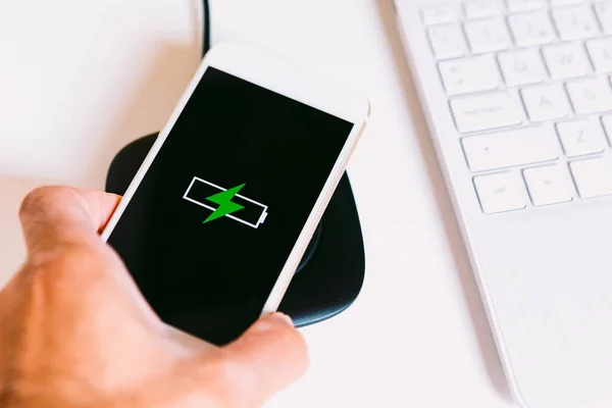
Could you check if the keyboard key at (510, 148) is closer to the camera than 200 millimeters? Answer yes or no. no
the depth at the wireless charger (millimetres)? 341 millimeters
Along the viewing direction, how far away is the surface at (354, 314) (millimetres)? 338 millimeters
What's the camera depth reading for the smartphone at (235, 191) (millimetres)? 337 millimeters
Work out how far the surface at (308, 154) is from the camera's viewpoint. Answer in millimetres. 343 millimeters
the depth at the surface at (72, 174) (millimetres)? 353 millimeters
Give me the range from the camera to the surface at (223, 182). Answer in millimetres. 338 millimeters
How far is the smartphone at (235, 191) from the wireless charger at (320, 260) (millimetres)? 44 millimeters
